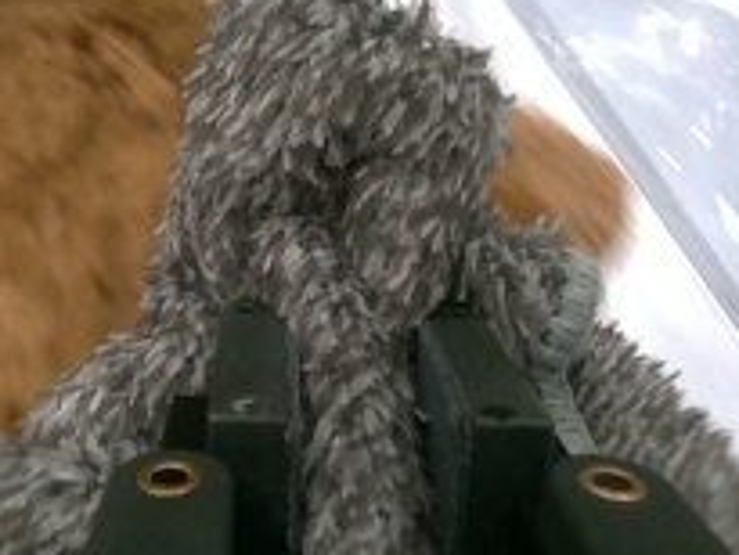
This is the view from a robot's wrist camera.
What's the depth to pixel <448, 549>, in inches? Format: JSON Answer: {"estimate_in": 3.0}
Tell me the distance from the viewpoint to pixel <95, 63>. (in inches) Format: JSON Answer: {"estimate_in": 6.5}
what depth is pixel <254, 196> at
(in inches) Format: JSON Answer: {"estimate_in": 3.8}
What's the additional depth of pixel <322, 127> compared with pixel <171, 491>, in inches? Format: JSON Answer: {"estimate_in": 1.2}
What's the camera depth reading for pixel <621, 373>, in inches? Format: JSON Answer: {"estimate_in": 4.5}
Pixel <322, 127> is how far from pixel <95, 63>, in inches? Format: JSON Answer: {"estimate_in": 3.7}
Say the depth of pixel <113, 81>. (in inches) Format: JSON Answer: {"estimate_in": 6.5}
